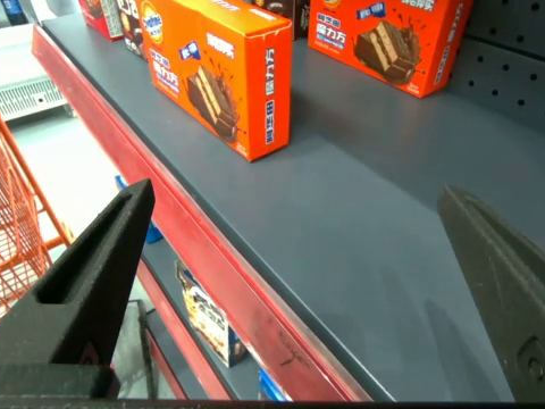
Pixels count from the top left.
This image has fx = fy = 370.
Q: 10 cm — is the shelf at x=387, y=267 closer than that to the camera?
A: No.
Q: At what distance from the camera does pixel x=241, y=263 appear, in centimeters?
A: 25.0 cm.
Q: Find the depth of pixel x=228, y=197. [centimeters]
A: 29.2 cm.
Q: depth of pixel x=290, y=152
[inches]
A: 13.1 in.
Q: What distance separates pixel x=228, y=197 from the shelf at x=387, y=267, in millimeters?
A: 129 mm.
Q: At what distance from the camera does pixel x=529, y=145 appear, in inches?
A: 13.5 in.
